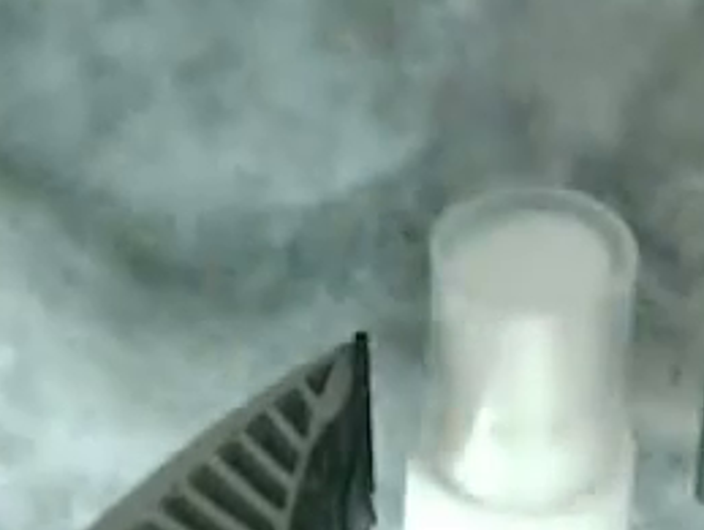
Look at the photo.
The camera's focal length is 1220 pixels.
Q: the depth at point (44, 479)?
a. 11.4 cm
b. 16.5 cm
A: b
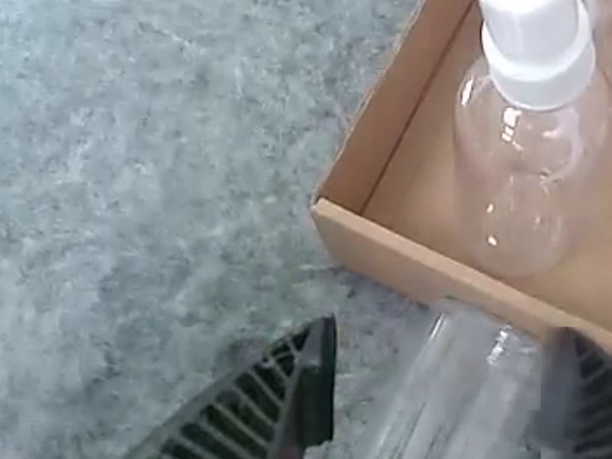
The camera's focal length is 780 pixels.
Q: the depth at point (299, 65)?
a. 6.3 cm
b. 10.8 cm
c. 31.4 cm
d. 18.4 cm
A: c
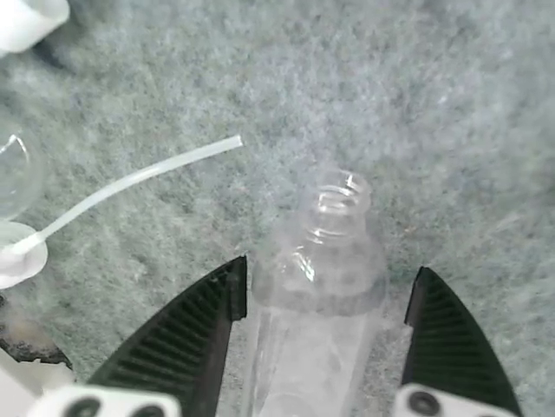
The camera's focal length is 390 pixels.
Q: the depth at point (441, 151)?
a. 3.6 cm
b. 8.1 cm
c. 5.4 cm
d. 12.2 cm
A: d
